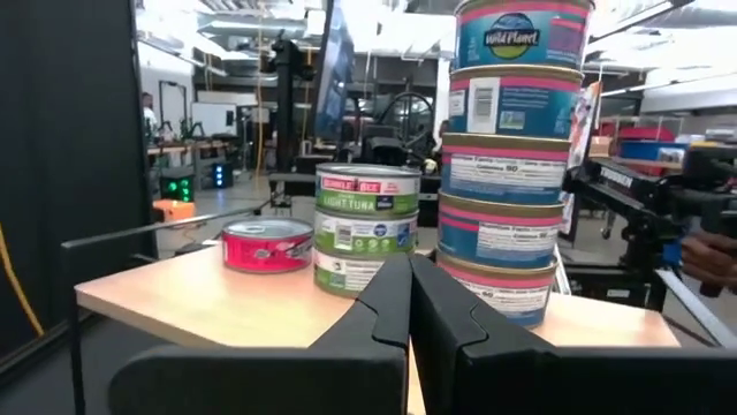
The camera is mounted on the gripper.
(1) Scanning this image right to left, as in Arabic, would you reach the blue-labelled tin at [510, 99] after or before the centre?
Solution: before
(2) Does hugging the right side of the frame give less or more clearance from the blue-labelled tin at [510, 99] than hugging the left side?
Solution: less
